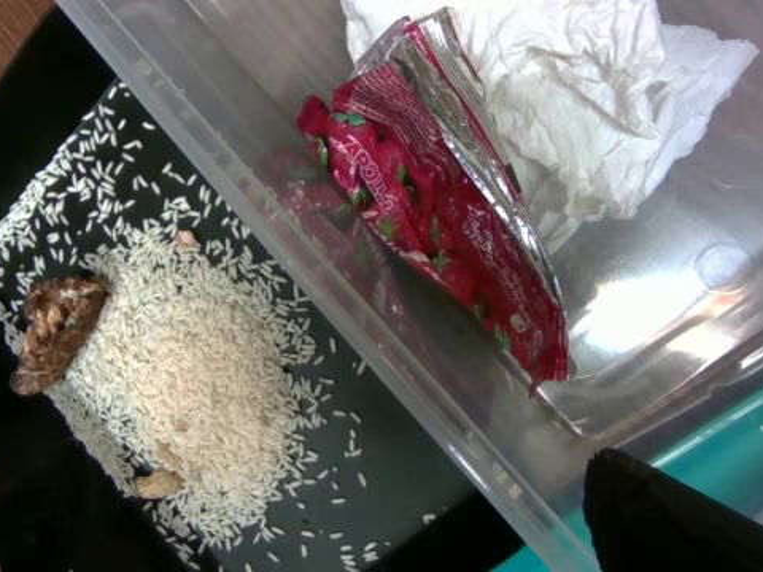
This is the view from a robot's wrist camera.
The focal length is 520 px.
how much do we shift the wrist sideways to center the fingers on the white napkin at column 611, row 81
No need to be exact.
9 centimetres to the right
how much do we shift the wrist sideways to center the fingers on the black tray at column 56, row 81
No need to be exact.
13 centimetres to the left
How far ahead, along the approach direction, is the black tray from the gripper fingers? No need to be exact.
17 centimetres
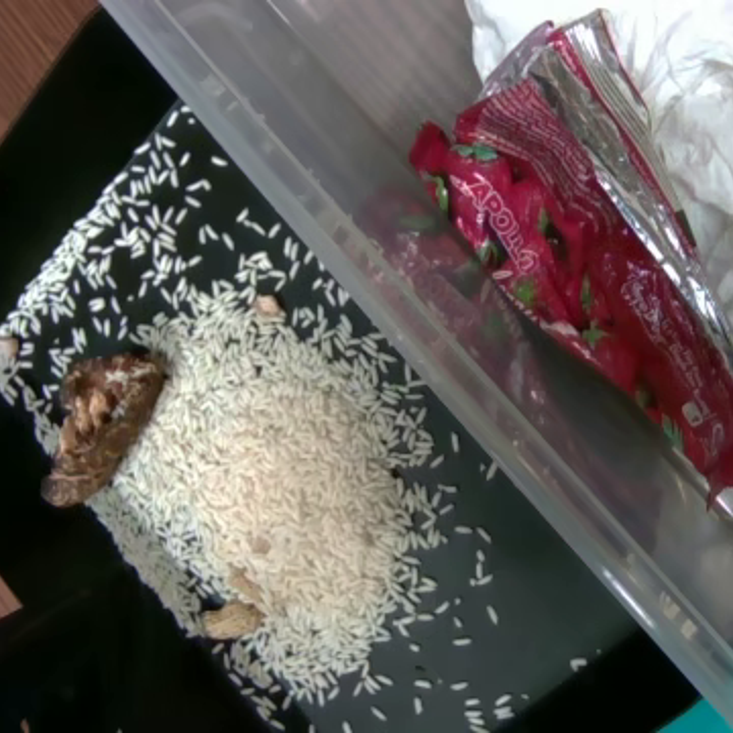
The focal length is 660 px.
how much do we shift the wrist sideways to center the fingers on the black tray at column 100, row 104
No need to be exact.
13 centimetres to the left
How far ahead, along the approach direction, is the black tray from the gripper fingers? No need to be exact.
17 centimetres
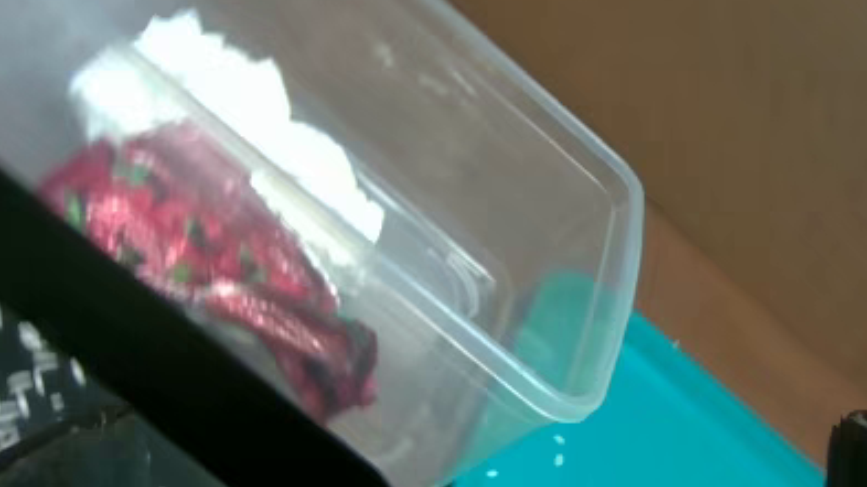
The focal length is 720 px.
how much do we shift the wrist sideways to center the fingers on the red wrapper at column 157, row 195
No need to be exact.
12 centimetres to the left
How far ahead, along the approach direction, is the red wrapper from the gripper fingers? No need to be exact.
15 centimetres
